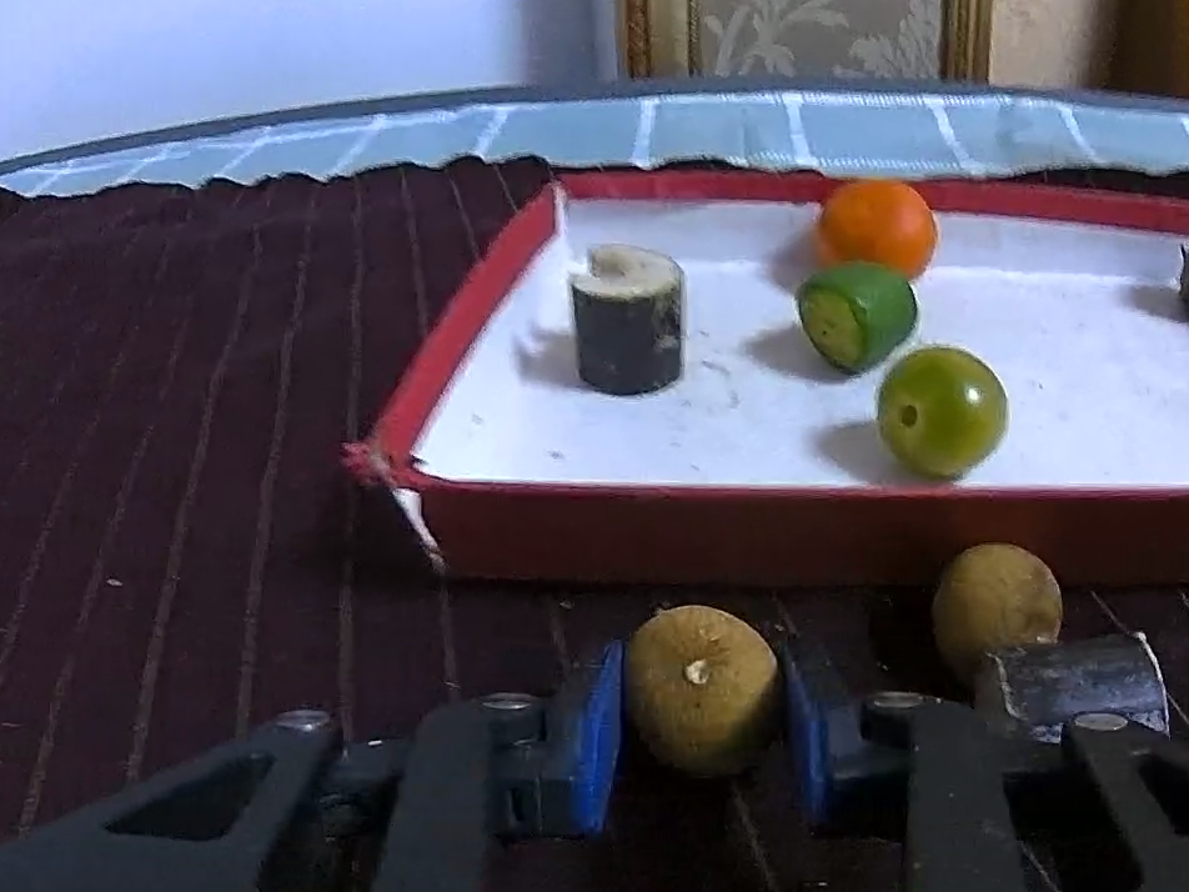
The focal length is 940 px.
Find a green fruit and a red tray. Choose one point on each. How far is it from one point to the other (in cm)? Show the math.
Green fruit: at (942, 405), depth ≈ 22.6 cm
Red tray: at (1157, 455), depth ≈ 24.7 cm
Gap in the image plane ≈ 7.3 cm
Depth gap = 24.7 - 22.6 = 2.1 cm
Total distance = √(gap in the image plane² + depth gap²) = √(7.3² + 2.1²) = 7.6 cm
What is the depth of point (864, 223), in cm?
31.6
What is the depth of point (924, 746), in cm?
9.3
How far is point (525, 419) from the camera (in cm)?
26.6
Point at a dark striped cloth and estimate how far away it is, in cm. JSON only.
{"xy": [60, 535], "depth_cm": 22.4}
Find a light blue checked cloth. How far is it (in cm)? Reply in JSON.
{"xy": [866, 129], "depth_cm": 52.8}
